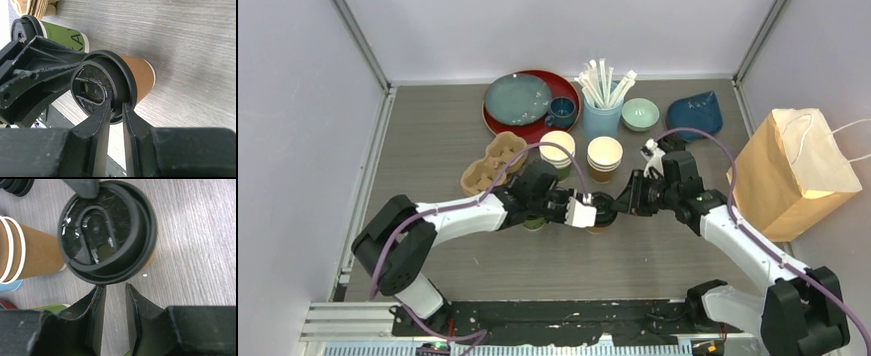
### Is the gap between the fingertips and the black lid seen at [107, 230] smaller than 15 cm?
yes

